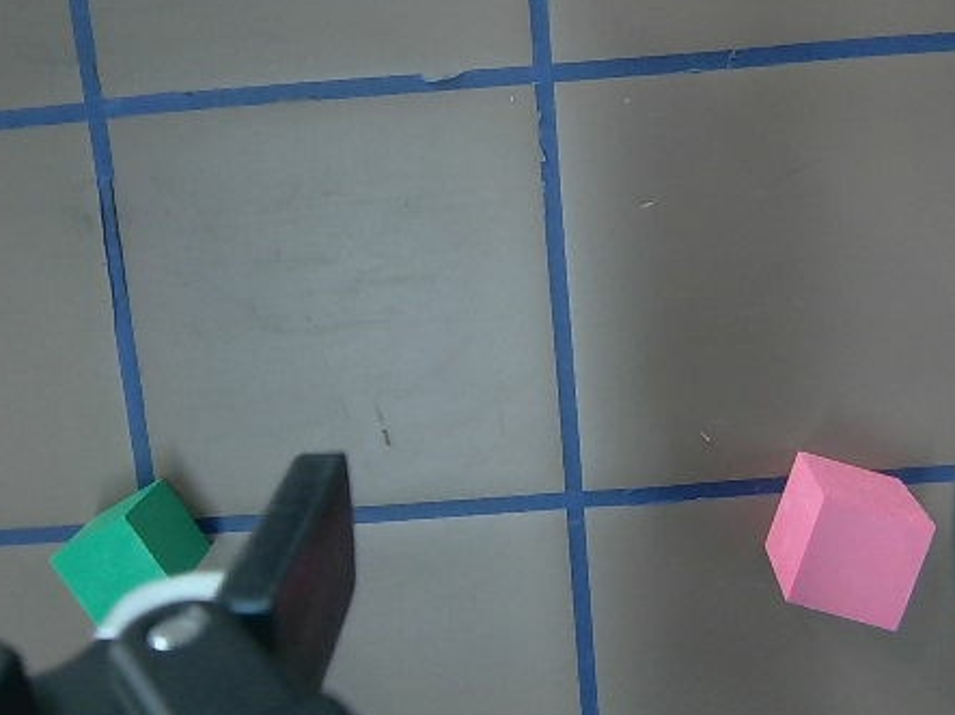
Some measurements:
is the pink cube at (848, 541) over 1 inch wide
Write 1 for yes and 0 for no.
1
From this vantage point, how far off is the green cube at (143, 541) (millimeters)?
517 millimeters from the camera.
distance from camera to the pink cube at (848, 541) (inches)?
About 19.5 inches from the camera.
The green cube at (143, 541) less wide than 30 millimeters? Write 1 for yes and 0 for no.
0
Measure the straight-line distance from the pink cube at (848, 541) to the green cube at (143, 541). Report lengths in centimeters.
Somewhere around 35.7 centimeters.
